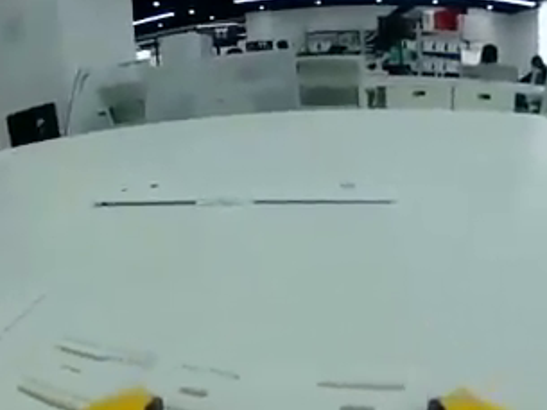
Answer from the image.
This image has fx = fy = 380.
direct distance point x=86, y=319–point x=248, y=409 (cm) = 11.3
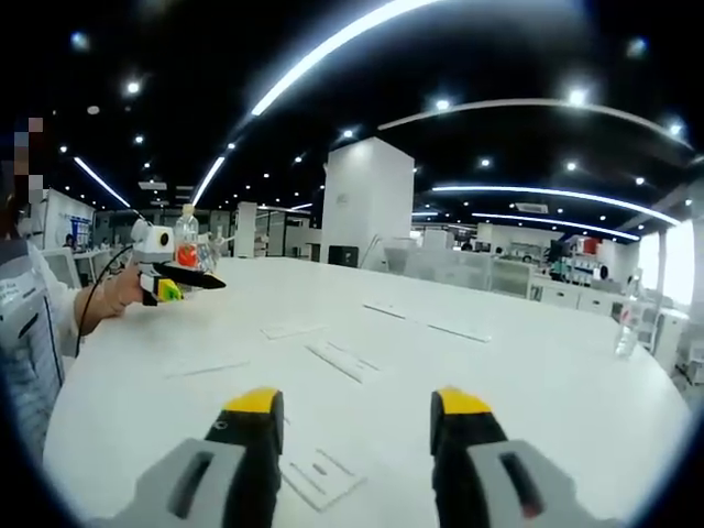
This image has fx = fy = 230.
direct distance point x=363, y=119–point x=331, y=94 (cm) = 65.3
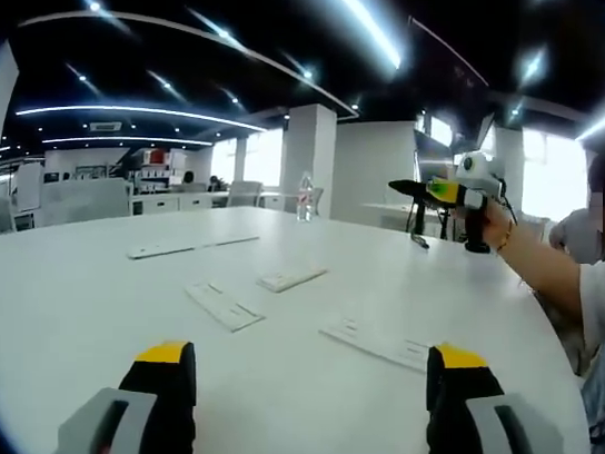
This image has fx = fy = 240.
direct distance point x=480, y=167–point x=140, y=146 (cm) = 750.0
